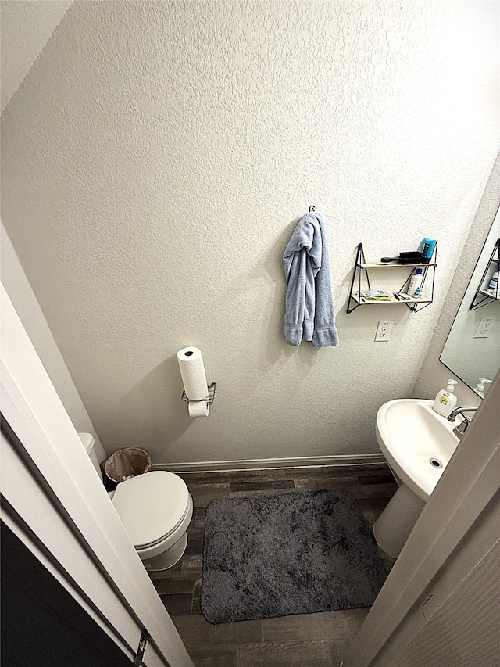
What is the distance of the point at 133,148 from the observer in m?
1.01

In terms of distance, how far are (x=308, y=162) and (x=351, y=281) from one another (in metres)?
0.55

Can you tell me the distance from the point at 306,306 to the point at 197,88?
2.99 feet

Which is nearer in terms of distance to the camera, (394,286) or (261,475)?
(394,286)

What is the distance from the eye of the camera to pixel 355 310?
1391 mm

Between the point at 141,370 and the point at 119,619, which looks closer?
the point at 119,619

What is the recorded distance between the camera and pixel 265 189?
3.63 feet

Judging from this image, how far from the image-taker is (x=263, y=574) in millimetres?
1376

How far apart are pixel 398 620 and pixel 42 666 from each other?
0.76m

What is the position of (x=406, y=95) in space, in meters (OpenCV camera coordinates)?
(0.56, -0.85, 0.99)

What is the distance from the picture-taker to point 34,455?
37 centimetres

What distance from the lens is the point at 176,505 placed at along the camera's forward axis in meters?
1.28

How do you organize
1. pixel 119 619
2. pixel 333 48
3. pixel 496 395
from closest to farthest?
pixel 496 395
pixel 119 619
pixel 333 48

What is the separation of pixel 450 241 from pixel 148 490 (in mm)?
1831

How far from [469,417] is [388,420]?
0.32 meters

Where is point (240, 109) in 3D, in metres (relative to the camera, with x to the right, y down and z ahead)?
(-0.03, -0.79, 0.98)

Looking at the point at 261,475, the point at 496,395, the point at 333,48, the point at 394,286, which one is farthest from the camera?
the point at 261,475

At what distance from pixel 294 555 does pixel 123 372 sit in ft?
4.28

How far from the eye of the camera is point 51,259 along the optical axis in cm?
117

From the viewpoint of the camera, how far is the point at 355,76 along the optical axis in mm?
957

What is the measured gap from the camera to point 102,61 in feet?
2.94

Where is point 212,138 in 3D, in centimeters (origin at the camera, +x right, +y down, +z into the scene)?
(-14, -71, 102)
